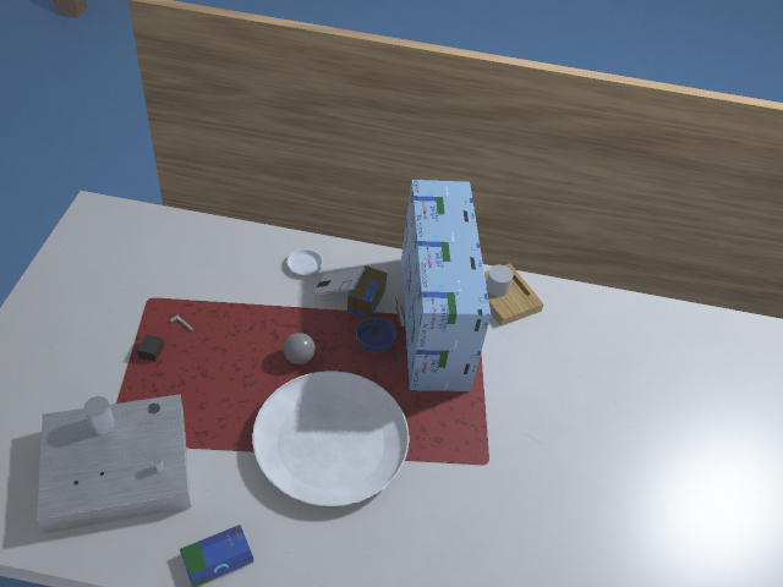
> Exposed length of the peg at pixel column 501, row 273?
2.9 centimetres
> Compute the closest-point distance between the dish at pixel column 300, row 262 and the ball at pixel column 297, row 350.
12.2 centimetres
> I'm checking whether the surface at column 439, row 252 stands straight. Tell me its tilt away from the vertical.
90 degrees
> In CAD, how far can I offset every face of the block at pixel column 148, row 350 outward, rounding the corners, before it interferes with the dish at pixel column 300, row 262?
20.6 centimetres
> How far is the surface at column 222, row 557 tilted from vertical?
90 degrees
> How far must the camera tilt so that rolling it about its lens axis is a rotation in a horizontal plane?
42 degrees
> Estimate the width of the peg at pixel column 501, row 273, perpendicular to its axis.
3.4 centimetres
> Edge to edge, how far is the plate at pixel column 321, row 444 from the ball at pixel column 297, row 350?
2.0 centimetres
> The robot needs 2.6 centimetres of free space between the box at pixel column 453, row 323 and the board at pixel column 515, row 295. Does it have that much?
no
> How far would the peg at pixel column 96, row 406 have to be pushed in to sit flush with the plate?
3.7 centimetres
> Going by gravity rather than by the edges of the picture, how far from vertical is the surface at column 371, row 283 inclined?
90 degrees
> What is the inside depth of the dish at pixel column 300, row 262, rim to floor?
0.7 centimetres
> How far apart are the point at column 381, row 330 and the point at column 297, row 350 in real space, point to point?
12.7 centimetres
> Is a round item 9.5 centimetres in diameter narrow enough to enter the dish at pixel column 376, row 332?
no
